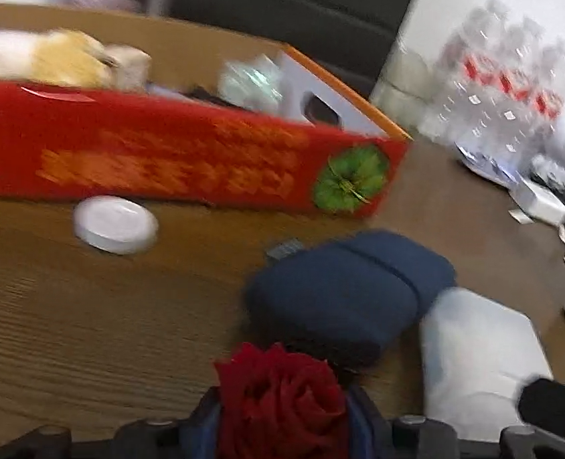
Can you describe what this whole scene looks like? A brown wood-look table holds an open red box with assorted items inside, a round white lid, a dark blue case and a whitish translucent box. A red rose-like flower is at the gripper in the foreground. Several clear plastic bottles with red and white labels stand in the blurry background on the right.
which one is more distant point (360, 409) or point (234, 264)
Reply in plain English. Point (234, 264) is farther.
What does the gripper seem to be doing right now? Holding a red rose-like flower
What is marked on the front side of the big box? It has blurry orange lettering and a green, leafy-looking picture near the right end.
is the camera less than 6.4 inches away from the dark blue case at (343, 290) nope
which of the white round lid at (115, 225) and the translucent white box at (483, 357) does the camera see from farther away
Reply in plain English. The white round lid, it's more distant.
